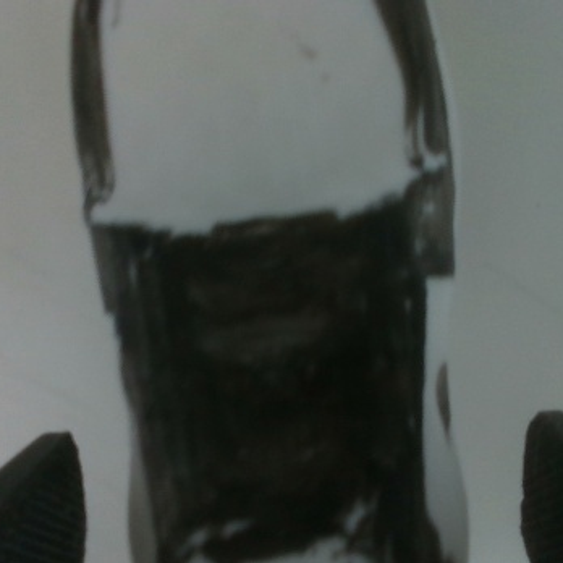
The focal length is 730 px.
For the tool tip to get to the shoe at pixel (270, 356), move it 0.01 m to the left, 0.03 m up and 0.03 m back.
